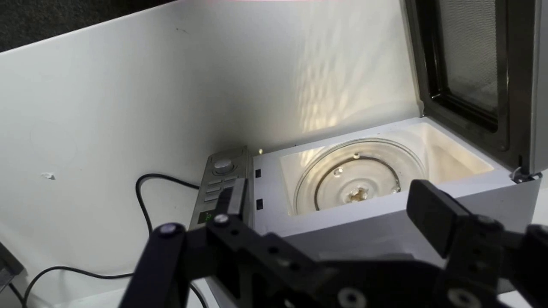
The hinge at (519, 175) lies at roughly 359 mm from the camera.
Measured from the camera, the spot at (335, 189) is 599 mm away.
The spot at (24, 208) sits 618 mm from the camera.
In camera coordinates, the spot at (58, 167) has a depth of 581 mm.
